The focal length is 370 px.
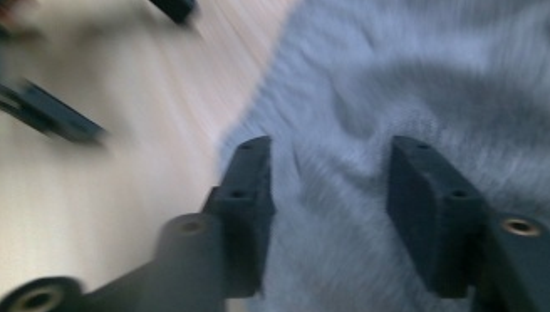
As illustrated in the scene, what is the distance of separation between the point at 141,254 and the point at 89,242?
0.087 feet

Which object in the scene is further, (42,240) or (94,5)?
(94,5)

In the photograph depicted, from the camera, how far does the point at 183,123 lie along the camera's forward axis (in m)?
0.201

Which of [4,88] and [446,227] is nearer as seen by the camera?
[446,227]

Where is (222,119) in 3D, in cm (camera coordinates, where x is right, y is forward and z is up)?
(-2.8, 19.9, 2.0)

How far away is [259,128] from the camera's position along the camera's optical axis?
0.190 meters

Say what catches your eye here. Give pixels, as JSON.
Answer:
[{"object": "cloth", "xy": [483, 69]}]

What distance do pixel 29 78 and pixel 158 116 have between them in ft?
0.312

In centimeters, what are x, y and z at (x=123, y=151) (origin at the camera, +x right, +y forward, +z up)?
(-7.9, 19.6, 0.2)

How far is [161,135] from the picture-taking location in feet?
0.651

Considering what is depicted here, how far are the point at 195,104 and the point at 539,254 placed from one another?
0.587 ft

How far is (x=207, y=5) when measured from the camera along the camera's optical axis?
0.829 ft

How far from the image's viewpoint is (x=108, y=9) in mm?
261

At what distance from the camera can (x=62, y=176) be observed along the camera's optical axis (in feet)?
0.630

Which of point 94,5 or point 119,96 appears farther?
point 94,5

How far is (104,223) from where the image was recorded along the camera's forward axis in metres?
0.175

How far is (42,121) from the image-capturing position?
0.178m

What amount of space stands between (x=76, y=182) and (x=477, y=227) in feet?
0.602
